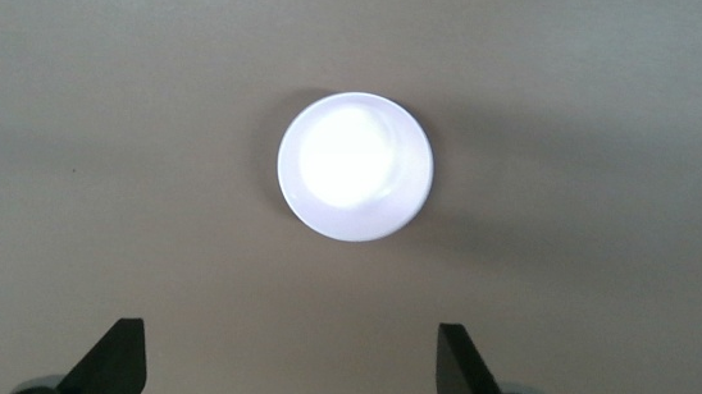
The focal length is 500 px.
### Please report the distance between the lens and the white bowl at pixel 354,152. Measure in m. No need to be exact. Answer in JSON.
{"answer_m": 0.43}

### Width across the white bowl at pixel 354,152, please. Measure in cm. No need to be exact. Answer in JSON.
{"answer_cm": 12}

